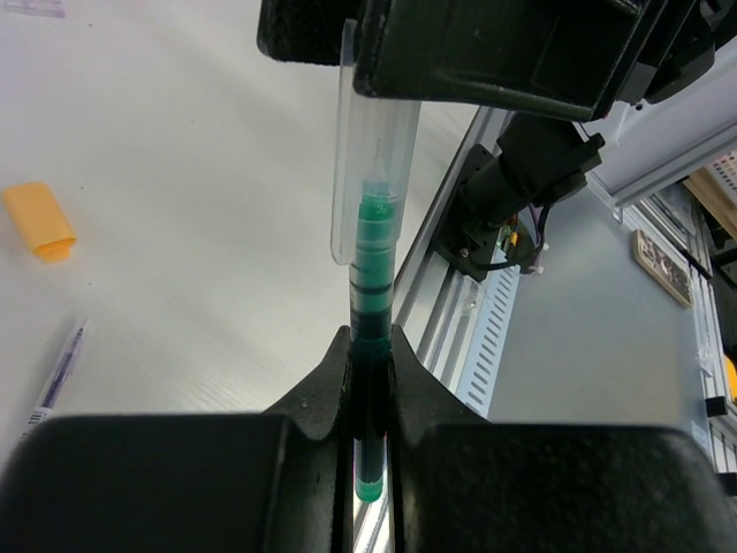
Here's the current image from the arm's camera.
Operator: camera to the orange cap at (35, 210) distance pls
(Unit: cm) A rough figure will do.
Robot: Maybe 25 centimeters.
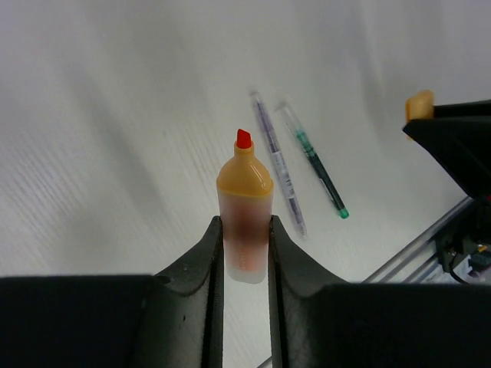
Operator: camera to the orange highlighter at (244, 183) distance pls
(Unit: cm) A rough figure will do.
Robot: Maybe 12 centimeters.
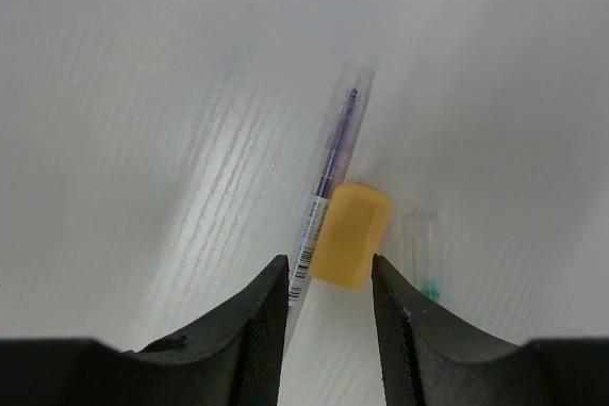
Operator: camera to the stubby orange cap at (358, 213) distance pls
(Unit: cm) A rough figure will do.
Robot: Maybe 16 centimeters.
